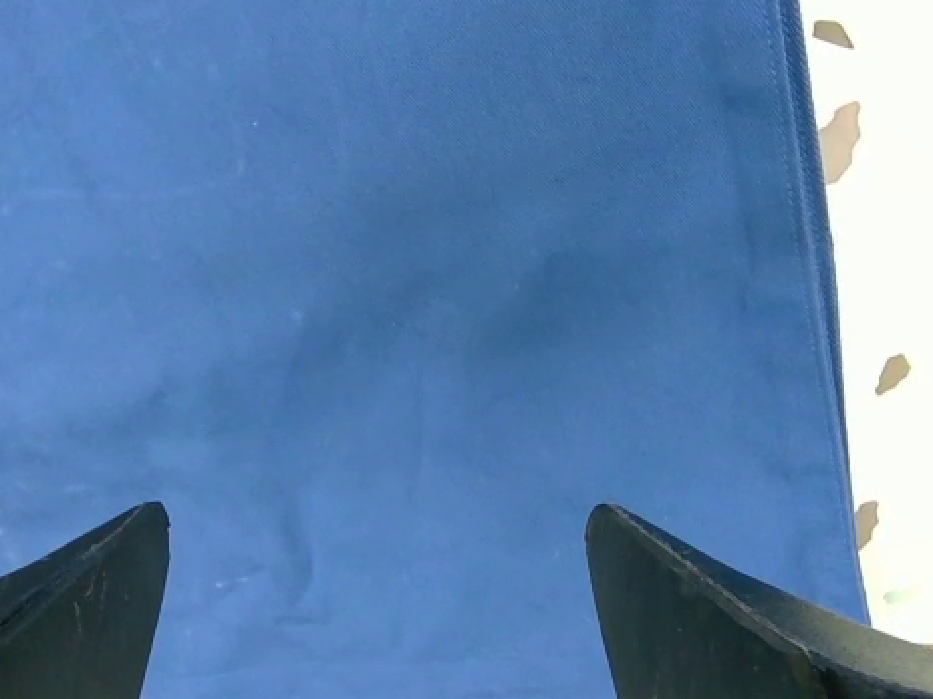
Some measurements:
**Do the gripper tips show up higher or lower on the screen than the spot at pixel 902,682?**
higher

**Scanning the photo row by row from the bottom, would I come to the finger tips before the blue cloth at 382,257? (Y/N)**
Y

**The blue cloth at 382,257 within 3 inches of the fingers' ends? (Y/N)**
N

